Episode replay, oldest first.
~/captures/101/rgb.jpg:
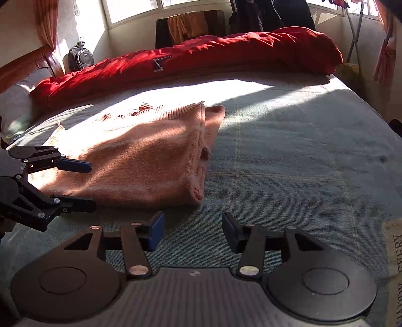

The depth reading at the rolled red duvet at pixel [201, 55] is 60.4 cm.
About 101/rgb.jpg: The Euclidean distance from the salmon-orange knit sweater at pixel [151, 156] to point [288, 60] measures 64.7 cm.
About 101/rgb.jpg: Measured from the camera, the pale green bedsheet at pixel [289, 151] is 26.0 cm away.
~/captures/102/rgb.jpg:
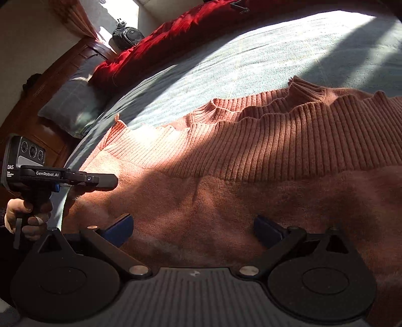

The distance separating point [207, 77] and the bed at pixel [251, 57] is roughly 11.0 cm.
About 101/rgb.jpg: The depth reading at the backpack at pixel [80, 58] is 137.2 cm.
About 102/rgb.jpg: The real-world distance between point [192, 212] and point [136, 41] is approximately 190.0 cm.
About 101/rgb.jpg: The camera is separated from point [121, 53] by 206.5 cm.
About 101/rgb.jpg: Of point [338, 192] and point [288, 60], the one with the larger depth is point [288, 60].
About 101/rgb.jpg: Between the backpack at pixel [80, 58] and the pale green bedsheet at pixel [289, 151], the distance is 204.7 cm.
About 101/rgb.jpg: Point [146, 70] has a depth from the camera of 68.1 cm.
